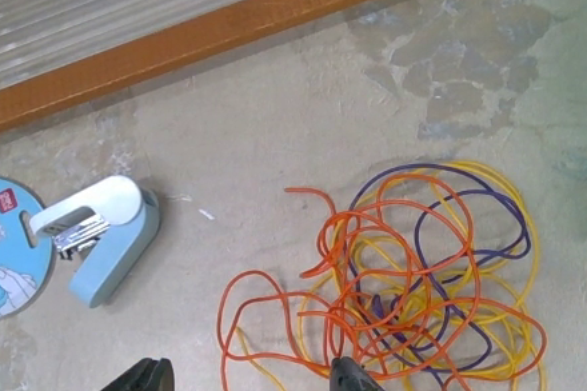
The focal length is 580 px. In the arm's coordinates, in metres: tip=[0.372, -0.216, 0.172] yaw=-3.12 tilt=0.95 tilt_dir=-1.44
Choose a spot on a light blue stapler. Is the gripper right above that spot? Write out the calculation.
Light blue stapler: at (103, 220)
Where the gripper would land: (305, 353)
Error right in the image ~ -0.102 m
Error up in the image ~ 0.067 m
Image right, in the arm's axes = (cos(yaw), sin(yaw)) = (cos(-3.12), sin(-3.12)) = (-1.000, -0.022)
Image up, in the arm's axes = (-sin(yaw), cos(yaw)) = (0.022, -1.000)
Move = error right * image right + error up * image up = -0.102 * (-1.000, -0.022) + 0.067 * (0.022, -1.000) = (0.103, -0.065) m
Goal = tip + move = (0.372, -0.216) + (0.103, -0.065) = (0.475, -0.281) m
Length of the move = sqrt(0.103**2 + (-0.065)**2) = 0.122 m
Lined up (within 0.02 m)? 0.122 >= 0.02, so no
